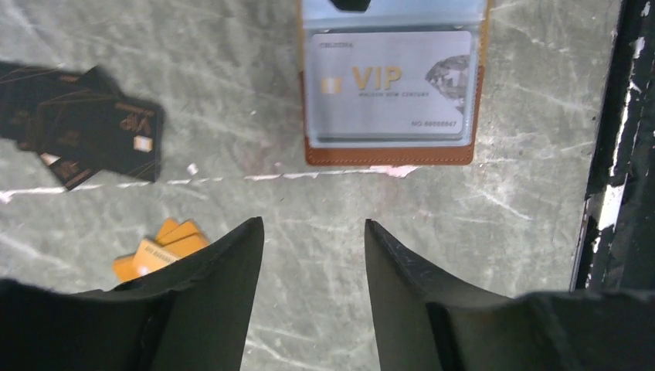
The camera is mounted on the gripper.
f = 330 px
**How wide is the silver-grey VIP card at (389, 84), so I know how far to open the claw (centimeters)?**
5.7 centimeters.

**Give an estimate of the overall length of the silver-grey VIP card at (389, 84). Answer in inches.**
3.5 inches.

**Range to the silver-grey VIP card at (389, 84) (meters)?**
0.186 meters.

